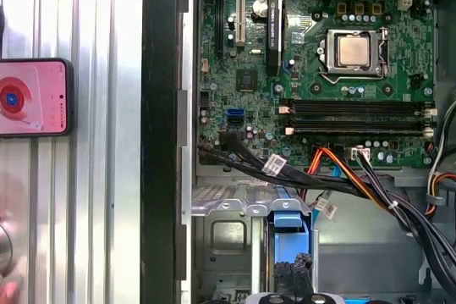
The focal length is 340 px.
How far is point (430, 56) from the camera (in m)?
0.35
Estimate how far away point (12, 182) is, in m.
0.35
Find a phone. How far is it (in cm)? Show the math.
Pixel: (33, 98)
Endpoints: (36, 59), (36, 135)
Size in pixels = 135 − 59 = 76 px
True size ≈ 7.7 cm
Distance = focal length × true size ÷ size in pixels = 340 × 7.7 ÷ 76 = 34.4 cm
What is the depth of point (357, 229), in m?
0.36
